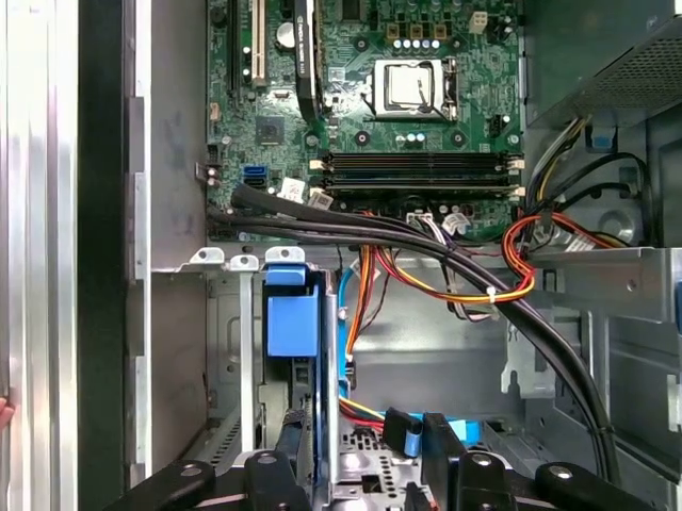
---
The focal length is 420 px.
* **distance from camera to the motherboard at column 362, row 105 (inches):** 12.9
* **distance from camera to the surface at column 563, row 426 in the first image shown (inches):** 10.9
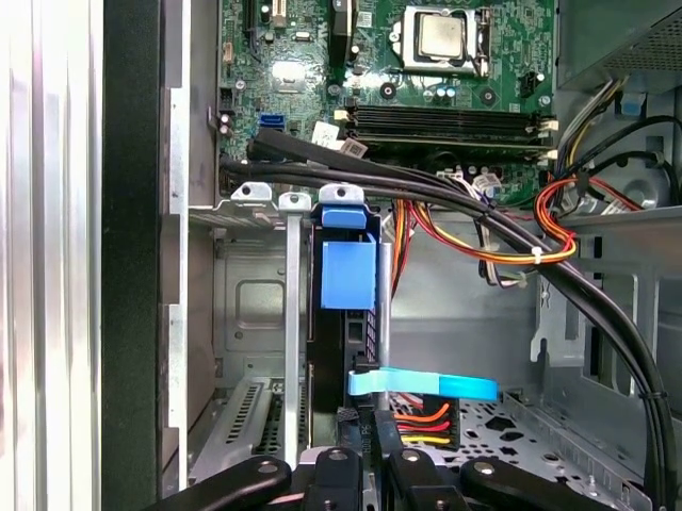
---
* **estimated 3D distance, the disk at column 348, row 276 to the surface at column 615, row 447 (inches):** 8.1
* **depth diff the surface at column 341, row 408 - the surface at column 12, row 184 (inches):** -5.3
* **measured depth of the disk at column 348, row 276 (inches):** 6.4
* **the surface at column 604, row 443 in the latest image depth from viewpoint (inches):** 10.0
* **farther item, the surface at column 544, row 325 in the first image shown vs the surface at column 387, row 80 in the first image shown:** surface at column 387, row 80 in the first image shown
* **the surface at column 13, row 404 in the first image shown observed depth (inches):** 13.3
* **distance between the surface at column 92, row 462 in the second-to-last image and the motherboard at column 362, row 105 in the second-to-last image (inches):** 11.2
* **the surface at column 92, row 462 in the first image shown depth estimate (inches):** 6.5
